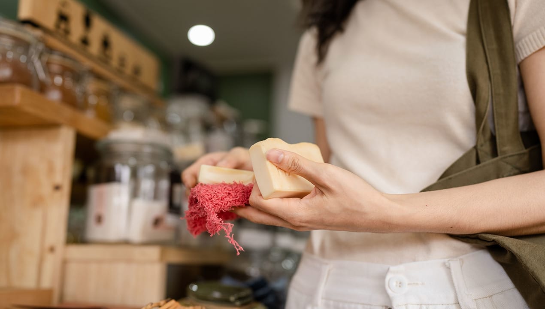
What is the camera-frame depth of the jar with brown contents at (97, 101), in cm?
136.6
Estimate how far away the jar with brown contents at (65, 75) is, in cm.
114.3
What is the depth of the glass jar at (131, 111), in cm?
150.2
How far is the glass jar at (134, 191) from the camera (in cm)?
116.6
